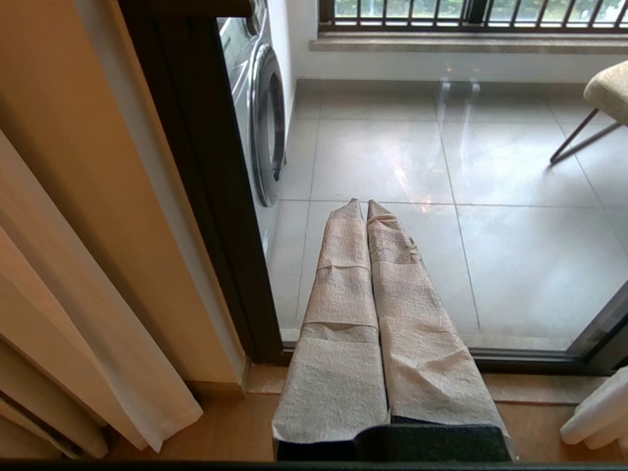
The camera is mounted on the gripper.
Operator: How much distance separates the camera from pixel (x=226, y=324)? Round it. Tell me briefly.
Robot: Roughly 40 in from the viewpoint.
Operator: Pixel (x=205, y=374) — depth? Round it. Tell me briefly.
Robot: Roughly 43 in.
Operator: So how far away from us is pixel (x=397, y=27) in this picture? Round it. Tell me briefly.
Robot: Around 74 in.
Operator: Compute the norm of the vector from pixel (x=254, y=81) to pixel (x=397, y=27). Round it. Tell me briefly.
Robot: approx 44 in
